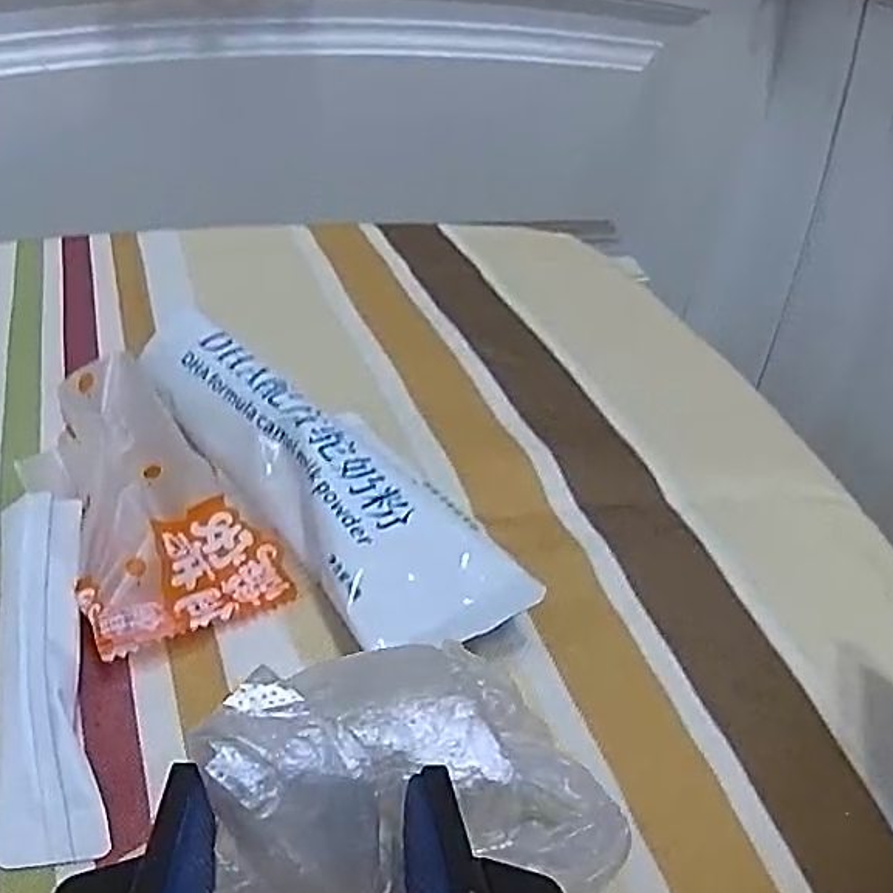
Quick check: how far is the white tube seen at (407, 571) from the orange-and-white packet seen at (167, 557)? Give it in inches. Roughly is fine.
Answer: Approx. 2 in
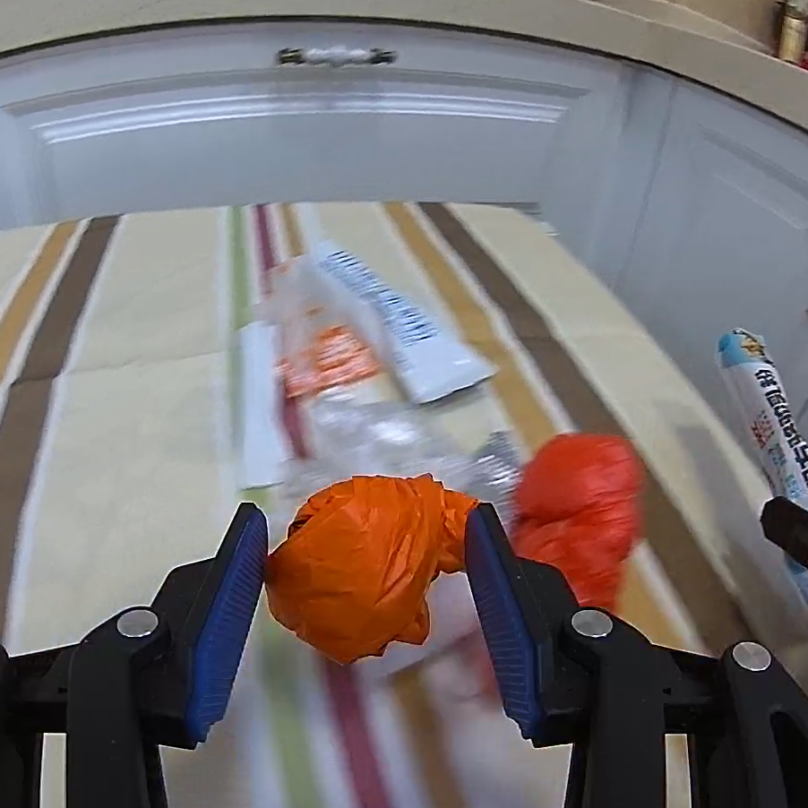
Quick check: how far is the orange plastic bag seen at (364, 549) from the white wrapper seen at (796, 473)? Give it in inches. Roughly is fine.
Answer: Approx. 7 in
